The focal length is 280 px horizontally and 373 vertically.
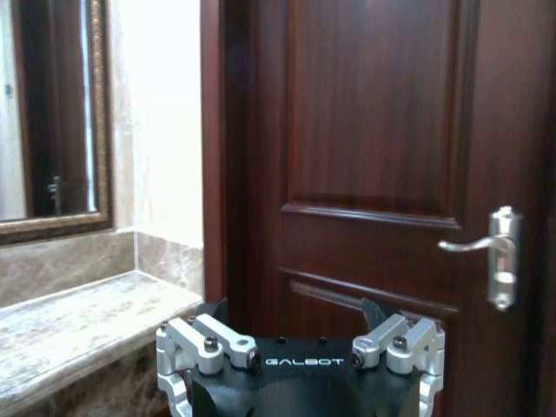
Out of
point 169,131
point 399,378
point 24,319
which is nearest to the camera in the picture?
point 399,378

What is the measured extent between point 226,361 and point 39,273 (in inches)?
37.44

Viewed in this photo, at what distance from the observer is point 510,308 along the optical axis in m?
0.532

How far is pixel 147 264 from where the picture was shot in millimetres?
990

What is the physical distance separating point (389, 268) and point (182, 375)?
0.592m

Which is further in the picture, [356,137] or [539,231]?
[356,137]

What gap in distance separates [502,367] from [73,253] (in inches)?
44.50

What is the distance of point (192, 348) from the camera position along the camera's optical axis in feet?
0.422

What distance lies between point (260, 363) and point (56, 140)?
6.472 ft

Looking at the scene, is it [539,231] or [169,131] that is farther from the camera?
[169,131]

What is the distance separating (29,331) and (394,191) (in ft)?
2.875

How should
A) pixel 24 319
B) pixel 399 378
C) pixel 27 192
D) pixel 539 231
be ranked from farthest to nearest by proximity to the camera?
1. pixel 27 192
2. pixel 24 319
3. pixel 539 231
4. pixel 399 378

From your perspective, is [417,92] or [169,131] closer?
[417,92]

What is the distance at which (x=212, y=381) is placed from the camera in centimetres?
11.9

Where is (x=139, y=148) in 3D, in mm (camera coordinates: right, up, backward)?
(-517, 174, -1024)

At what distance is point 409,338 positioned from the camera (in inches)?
5.49

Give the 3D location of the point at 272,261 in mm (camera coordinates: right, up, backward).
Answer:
(-27, -108, -830)

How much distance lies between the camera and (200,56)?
778 mm

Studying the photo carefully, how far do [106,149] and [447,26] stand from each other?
98.5 centimetres

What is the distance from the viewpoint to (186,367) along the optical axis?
144mm

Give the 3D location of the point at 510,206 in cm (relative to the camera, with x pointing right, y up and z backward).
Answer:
(42.9, 0.9, -52.6)

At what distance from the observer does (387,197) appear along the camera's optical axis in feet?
2.125

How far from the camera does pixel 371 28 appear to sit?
649mm
